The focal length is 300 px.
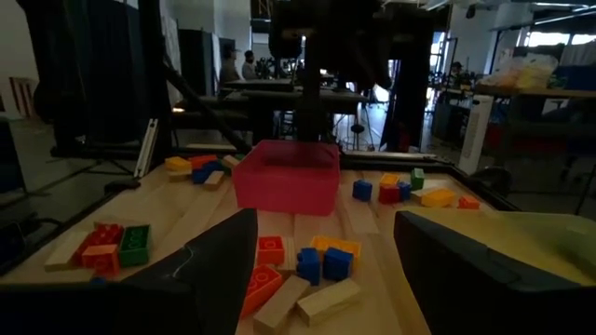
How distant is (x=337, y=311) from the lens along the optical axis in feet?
1.038

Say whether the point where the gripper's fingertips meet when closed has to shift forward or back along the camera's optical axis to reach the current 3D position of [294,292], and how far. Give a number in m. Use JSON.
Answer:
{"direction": "forward", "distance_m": 0.214}

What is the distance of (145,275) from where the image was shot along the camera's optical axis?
0.061 m

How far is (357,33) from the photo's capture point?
33.2cm

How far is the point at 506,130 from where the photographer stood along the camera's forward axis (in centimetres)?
286.0

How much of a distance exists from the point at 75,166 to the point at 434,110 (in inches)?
191.36

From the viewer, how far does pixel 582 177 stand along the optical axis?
3.233m

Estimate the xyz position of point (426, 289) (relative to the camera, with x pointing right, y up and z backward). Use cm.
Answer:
(3.6, -3.4, -8.6)

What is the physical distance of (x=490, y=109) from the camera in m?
2.824

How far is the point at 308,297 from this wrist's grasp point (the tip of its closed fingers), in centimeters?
23.8

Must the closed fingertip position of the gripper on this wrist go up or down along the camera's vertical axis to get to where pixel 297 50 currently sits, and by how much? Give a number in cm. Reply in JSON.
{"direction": "up", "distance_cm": 15.5}

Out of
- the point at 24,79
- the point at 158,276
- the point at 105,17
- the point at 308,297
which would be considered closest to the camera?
the point at 158,276

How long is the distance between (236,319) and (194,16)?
18.143ft

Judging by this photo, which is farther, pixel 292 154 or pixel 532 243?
pixel 292 154

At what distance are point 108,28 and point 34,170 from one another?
5.216 ft

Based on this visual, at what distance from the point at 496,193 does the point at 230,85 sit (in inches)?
37.71

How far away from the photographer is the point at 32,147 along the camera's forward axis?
348.4cm

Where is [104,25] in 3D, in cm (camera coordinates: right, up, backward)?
(-200.9, 146.8, -306.7)

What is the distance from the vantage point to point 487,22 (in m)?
4.562

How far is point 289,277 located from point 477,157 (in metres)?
3.073

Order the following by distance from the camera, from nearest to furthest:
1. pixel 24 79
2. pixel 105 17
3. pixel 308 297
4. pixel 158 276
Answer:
pixel 158 276 → pixel 308 297 → pixel 105 17 → pixel 24 79

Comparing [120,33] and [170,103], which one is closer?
[170,103]

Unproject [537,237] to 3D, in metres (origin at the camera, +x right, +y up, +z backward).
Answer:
(0.331, -0.096, -0.421)

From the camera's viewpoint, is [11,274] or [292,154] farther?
[292,154]

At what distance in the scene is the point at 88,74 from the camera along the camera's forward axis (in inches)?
120.54

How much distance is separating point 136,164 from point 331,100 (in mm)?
651

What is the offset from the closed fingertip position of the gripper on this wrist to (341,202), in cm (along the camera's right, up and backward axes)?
(6.5, -4.5, -47.1)
